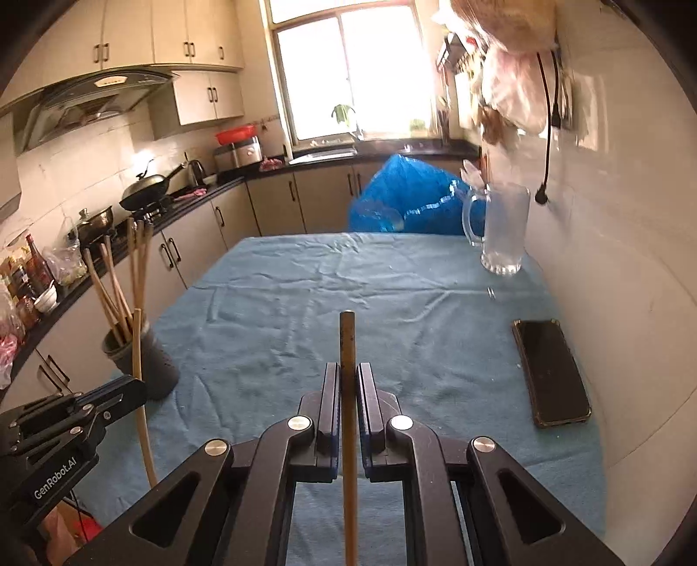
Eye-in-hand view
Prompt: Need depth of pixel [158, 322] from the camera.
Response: 433 mm

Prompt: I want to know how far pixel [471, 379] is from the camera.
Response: 270 mm

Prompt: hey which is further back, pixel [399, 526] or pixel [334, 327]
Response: pixel [334, 327]

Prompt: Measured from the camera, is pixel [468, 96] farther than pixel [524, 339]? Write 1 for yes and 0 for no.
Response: 1

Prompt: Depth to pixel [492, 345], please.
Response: 301 mm

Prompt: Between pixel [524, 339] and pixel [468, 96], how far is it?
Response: 1445 mm

